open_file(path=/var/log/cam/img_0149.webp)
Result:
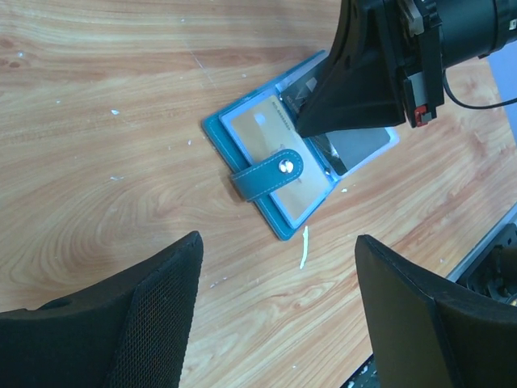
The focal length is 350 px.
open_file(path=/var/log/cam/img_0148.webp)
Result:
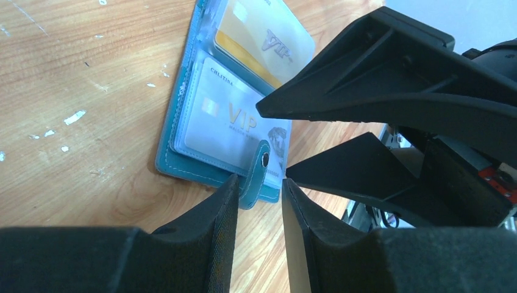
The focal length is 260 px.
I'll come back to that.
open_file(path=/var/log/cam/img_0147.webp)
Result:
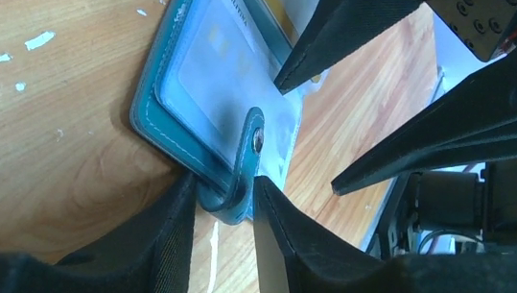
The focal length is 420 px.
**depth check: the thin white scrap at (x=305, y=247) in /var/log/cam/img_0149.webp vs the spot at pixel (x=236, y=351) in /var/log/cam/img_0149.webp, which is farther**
the thin white scrap at (x=305, y=247) in /var/log/cam/img_0149.webp

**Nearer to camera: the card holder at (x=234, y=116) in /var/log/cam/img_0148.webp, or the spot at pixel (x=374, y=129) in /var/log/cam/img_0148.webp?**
the card holder at (x=234, y=116) in /var/log/cam/img_0148.webp

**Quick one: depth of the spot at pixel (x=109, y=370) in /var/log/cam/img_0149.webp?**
approx. 7.3 cm

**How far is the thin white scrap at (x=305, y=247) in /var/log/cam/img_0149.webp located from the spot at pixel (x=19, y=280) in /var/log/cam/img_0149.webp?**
approx. 18.0 cm

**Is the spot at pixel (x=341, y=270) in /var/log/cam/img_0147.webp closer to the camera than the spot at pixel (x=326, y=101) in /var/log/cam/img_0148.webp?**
yes

